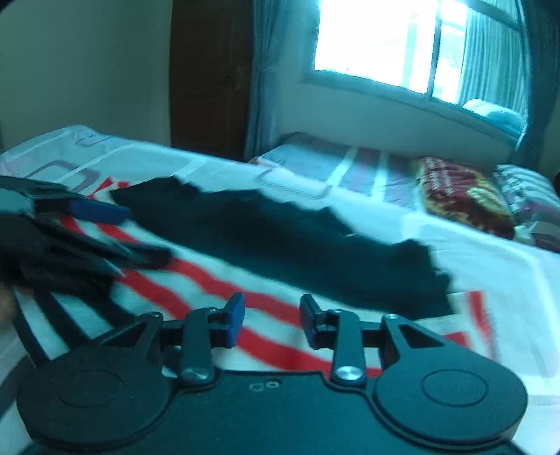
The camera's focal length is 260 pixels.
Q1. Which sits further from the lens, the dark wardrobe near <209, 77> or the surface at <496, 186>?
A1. dark wardrobe near <209, 77>

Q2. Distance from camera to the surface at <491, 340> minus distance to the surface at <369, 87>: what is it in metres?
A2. -1.24

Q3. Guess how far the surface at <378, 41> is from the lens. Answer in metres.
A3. 1.29

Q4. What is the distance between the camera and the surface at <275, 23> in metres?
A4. 1.23

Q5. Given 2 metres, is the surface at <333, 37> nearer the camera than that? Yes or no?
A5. yes

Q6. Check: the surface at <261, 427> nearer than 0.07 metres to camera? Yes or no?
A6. yes

